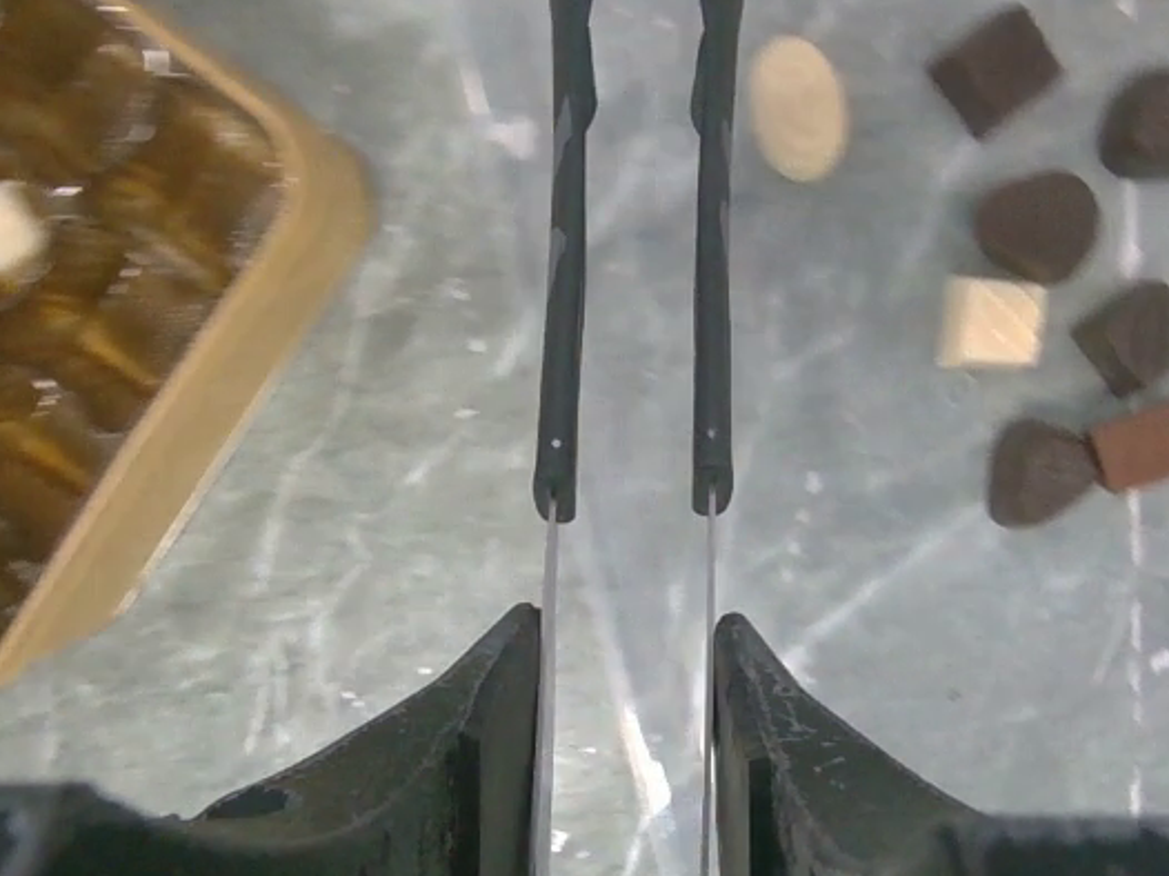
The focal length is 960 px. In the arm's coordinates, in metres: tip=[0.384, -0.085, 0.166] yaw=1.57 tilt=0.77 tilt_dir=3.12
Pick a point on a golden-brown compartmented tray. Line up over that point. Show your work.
Golden-brown compartmented tray: pixel (50, 219)
Spot straight below the gripper: (644, 511)
Offset right in the image ≈ -0.149 m
Offset up in the image ≈ 0.079 m
Image right, in the arm's axes = (cos(yaw), sin(yaw)) = (cos(1.57), sin(1.57)) = (0.001, 1.000)
Image up, in the arm's axes = (-sin(yaw), cos(yaw)) = (-1.000, 0.001)
Move = offset right × image right + offset up × image up = -0.149 × (0.001, 1.000) + 0.079 × (-1.000, 0.001) = (-0.079, -0.149) m
Target = tip + move = (0.384, -0.085) + (-0.079, -0.149) = (0.305, -0.234) m
Distance to move = √((-0.079)² + (-0.149)²) = 0.169 m
Lined up before the move (within 0.02 m)? 0.169 ≥ 0.02, so no
